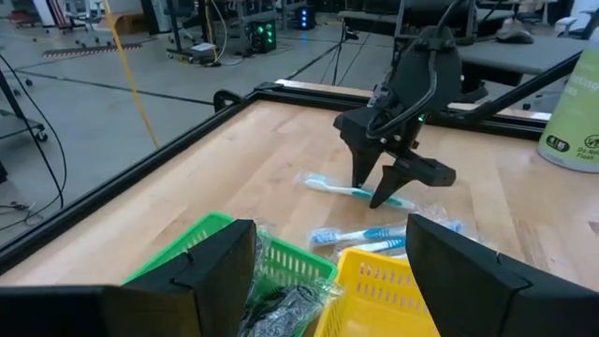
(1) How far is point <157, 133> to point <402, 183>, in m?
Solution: about 2.518 meters
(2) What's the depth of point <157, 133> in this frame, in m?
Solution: about 2.505 meters
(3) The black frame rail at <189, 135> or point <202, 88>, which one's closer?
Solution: the black frame rail at <189, 135>
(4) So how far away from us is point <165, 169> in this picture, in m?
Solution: about 0.497 meters
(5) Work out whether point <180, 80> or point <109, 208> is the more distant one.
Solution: point <180, 80>
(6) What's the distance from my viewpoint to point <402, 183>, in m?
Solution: about 0.392 meters
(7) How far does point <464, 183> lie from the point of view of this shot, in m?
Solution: about 0.470 meters
